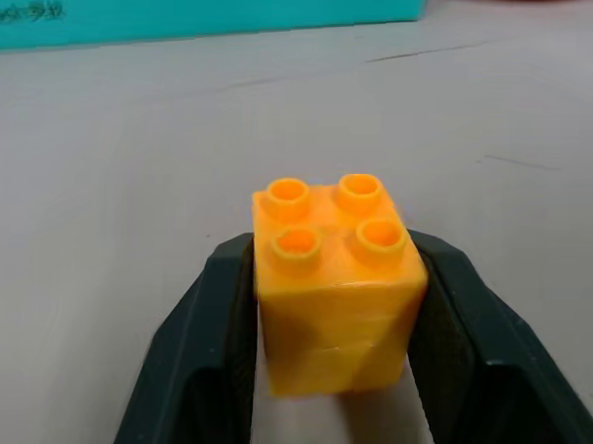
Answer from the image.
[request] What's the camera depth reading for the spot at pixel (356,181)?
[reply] 3.6 inches
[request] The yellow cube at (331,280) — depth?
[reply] 2.8 inches
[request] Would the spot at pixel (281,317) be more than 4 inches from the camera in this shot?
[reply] nope
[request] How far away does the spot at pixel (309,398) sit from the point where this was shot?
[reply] 3.4 inches
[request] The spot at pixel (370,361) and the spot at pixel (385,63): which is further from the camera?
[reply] the spot at pixel (385,63)
